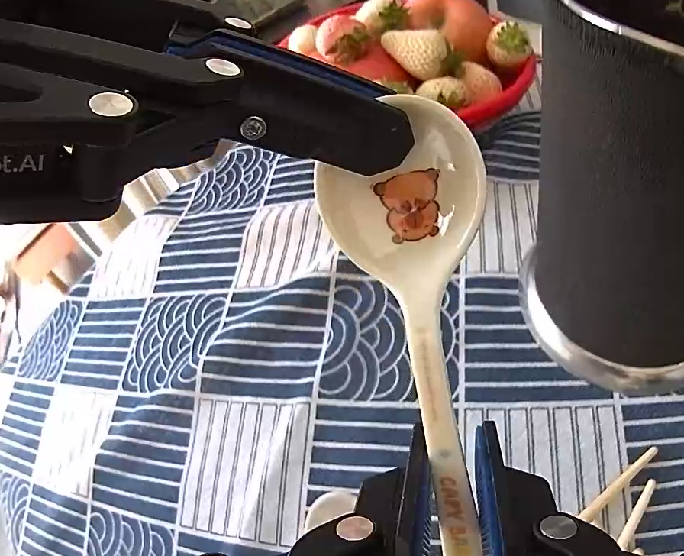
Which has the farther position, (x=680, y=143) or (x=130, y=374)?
(x=130, y=374)

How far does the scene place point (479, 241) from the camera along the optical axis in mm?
261

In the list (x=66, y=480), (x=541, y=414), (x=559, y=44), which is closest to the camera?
(x=559, y=44)

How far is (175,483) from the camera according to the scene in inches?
8.94

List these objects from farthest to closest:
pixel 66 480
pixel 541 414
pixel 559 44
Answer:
pixel 66 480 > pixel 541 414 > pixel 559 44

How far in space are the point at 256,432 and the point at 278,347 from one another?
0.049 meters

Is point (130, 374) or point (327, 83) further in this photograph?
point (130, 374)

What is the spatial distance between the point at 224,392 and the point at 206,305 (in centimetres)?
6.7

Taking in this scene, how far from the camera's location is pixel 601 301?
0.162 m

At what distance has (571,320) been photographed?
18.9 centimetres

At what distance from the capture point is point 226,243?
32.1 cm

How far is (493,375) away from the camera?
211 millimetres

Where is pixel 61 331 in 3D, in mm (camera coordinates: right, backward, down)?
(-235, -337, 36)

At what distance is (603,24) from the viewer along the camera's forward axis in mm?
92

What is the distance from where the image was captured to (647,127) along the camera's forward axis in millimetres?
98

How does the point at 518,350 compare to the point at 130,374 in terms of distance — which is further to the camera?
the point at 130,374

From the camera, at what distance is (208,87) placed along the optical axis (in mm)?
75

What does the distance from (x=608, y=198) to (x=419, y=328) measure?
71 millimetres

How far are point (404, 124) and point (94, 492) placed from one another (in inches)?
10.55

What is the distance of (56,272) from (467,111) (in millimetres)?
1776

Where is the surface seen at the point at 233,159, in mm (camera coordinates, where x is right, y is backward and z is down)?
(-95, -386, -100)

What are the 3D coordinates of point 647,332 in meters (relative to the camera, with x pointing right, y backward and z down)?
(0.121, -0.159, 0.020)

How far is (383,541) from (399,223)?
3.44 inches
